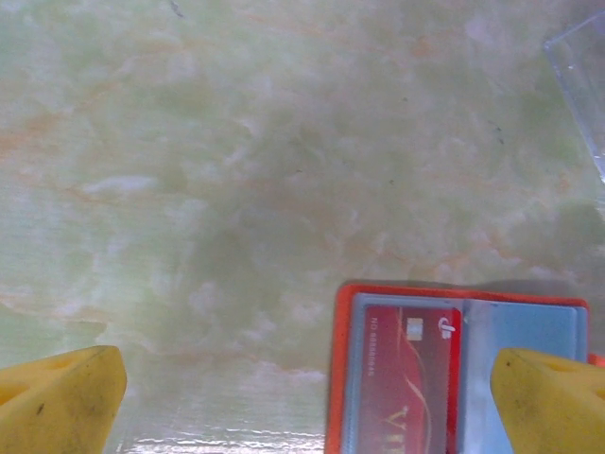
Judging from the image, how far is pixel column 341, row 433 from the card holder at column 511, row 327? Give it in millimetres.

107

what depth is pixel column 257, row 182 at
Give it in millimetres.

181

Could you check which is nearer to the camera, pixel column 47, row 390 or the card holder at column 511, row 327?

pixel column 47, row 390

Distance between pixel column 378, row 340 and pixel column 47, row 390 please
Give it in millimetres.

143

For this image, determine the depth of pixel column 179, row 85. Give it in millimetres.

174

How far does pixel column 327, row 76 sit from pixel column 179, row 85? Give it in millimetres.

75

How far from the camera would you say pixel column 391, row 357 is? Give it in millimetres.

181

